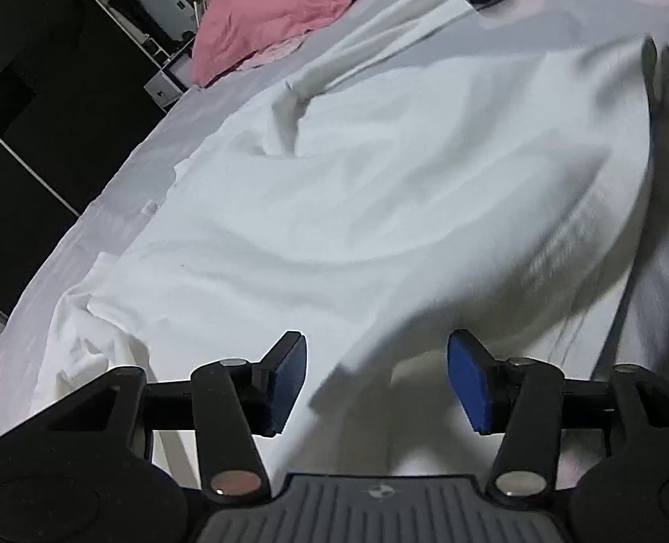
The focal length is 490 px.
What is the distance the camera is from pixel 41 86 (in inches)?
80.97

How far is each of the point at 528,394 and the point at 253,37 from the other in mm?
1044

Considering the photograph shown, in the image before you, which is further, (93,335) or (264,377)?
(93,335)

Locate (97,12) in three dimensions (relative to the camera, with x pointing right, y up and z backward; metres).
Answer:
(-1.329, 1.356, -2.125)

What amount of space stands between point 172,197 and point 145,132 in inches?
81.87

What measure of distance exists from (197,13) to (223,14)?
1.09 metres

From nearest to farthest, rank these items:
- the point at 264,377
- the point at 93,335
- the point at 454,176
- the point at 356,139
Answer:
the point at 264,377 → the point at 454,176 → the point at 356,139 → the point at 93,335

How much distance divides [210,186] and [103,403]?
0.47 metres

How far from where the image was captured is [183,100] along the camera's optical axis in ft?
5.00

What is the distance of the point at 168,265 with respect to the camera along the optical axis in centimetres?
47.1

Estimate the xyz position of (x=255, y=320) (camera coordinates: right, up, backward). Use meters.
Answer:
(-0.048, -0.030, -0.294)

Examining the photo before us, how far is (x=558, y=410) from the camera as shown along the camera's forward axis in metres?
0.08

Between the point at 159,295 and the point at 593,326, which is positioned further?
the point at 159,295

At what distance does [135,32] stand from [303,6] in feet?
6.46

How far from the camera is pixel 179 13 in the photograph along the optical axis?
82.69 inches

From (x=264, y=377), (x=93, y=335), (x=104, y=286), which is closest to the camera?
(x=264, y=377)

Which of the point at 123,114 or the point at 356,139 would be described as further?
the point at 123,114

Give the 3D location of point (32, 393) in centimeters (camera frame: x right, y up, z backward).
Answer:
(-45.4, -19.1, -60.6)

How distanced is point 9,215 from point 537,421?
106.04 inches

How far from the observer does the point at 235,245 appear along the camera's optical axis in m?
0.38

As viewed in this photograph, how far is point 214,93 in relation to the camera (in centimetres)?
113.5

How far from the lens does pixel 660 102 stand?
0.18 meters

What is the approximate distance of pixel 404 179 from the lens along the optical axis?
0.881 ft
